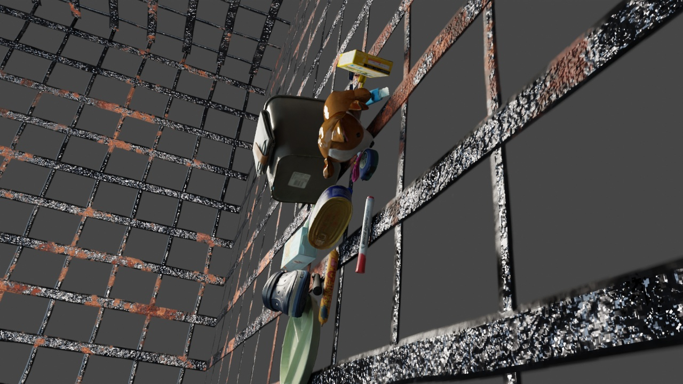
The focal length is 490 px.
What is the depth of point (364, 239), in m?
0.890
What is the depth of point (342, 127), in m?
0.956
